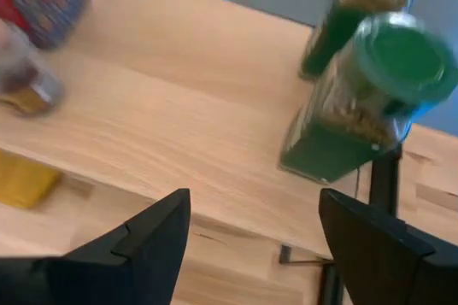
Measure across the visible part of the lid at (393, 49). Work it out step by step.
Real size ≈ 4.6 cm
Endpoints: (361, 24), (449, 94)
Size in the image = √((449 - 361)² + (94 - 24)²) = 112 px
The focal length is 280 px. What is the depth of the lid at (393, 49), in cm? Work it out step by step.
Distance from the camera = focal length × real size / size in the image = 280 × 4.6 / 112 = 11.5 cm
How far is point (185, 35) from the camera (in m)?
0.235
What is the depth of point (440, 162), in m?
0.378
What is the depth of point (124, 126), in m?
0.198
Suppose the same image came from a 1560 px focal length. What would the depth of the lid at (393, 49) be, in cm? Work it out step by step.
Distance from the camera = focal length × real size / size in the image = 1560 × 4.6 / 112 = 64.1 cm
